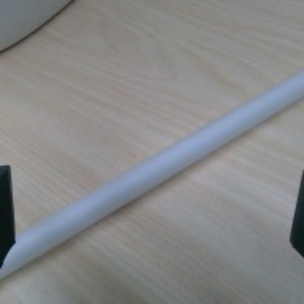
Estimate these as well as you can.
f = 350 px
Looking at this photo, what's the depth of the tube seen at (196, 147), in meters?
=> Close to 0.151 meters.
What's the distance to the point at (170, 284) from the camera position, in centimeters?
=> Looks like 12.6 centimeters.
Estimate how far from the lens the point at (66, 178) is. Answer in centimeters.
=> Looks like 15.0 centimeters.
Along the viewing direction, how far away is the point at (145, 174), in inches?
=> 5.7 inches from the camera.
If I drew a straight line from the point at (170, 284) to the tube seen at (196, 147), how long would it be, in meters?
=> Close to 0.057 meters.
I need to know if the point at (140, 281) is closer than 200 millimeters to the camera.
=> yes
